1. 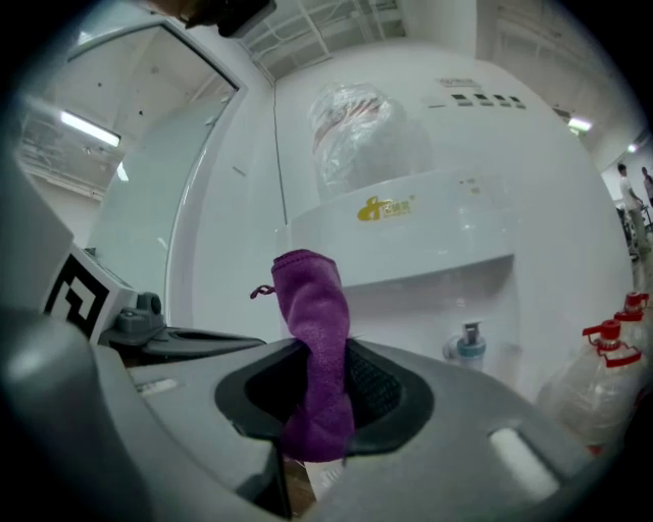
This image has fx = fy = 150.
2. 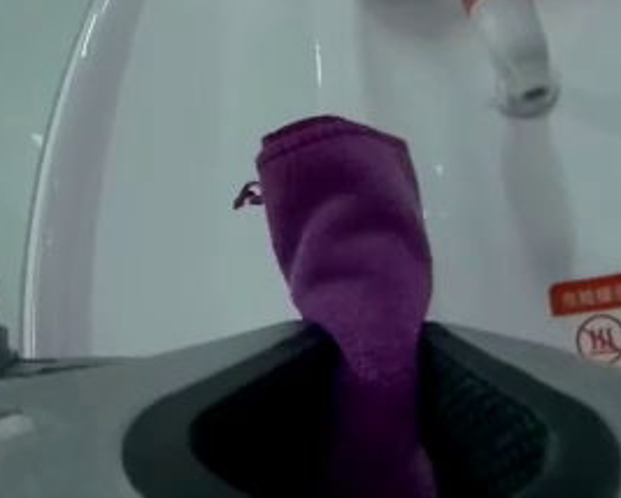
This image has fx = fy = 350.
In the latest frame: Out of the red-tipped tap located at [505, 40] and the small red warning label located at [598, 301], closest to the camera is the red-tipped tap.
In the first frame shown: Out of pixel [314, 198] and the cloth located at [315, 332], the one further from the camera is pixel [314, 198].
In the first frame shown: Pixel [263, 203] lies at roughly 64.1 cm from the camera.
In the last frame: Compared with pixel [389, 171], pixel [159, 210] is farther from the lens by 46.3 cm.
